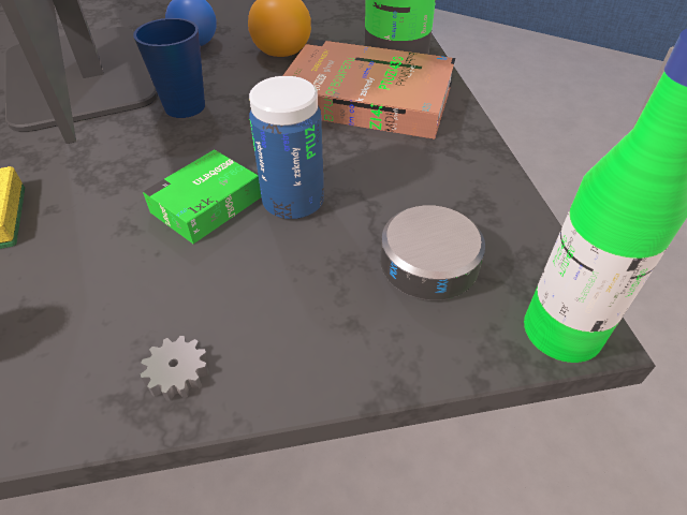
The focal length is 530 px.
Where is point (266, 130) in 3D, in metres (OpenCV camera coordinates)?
(-0.062, -0.103, 0.425)

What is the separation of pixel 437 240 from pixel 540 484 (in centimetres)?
102.8

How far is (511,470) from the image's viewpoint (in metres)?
1.242

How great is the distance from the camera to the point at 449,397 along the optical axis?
374 millimetres

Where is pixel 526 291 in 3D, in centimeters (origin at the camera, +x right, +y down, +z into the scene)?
(15.3, 2.8, 44.0)

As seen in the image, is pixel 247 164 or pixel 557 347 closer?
pixel 557 347

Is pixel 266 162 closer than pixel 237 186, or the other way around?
pixel 266 162

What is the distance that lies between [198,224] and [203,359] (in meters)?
0.134

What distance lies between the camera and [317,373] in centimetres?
38.7

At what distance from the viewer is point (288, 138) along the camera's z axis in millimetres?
427

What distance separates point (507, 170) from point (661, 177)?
10.86 inches

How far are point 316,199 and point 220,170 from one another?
9.9 cm

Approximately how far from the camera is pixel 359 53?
0.657m

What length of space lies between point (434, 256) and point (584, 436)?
43.82 inches

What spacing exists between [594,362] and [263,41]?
54.0 centimetres

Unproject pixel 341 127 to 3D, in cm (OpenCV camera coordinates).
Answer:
(-0.2, -14.9, 60.4)

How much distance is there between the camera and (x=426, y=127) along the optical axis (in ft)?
1.901

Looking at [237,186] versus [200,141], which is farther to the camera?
[200,141]

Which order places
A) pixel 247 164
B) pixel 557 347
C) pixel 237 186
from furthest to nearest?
pixel 247 164 → pixel 237 186 → pixel 557 347

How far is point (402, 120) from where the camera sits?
583 mm

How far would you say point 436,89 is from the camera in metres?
0.598

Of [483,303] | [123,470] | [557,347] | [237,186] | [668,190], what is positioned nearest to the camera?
[668,190]

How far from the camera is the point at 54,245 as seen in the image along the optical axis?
0.477 meters
